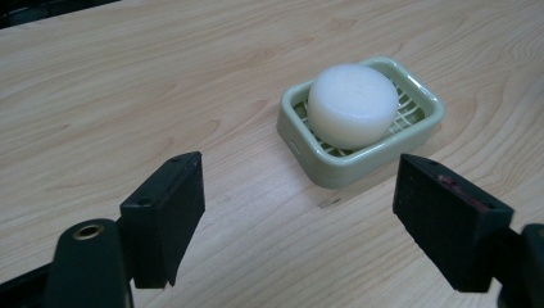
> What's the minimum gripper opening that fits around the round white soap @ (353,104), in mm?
I'd put it at 62 millimetres.
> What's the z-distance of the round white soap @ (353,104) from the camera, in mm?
195 millimetres from the camera.
